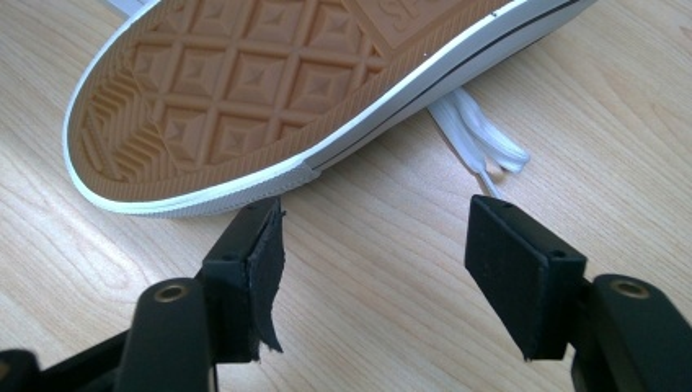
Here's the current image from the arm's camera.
What distance is the tan sole near (245, 80) from the camera at? Answer in a sentence.
Answer:
From where the picture was taken, the tan sole near (245, 80) is about 0.127 meters away.
From where this photo was taken, how far away is the spot at pixel (606, 36)? Answer in a sentence.
Answer:
The estimated depth of the spot at pixel (606, 36) from the camera is 0.204 meters.
Could you tell me how far apart the tan sole near (245, 80) and the spot at pixel (273, 167) really are? Answer in a sentence.
Answer:
The vector from the tan sole near (245, 80) to the spot at pixel (273, 167) has a length of 0.034 meters.
How far from the camera would you say the spot at pixel (663, 72) is? Answer in a sentence.
Answer:
The depth at the spot at pixel (663, 72) is 0.200 meters.
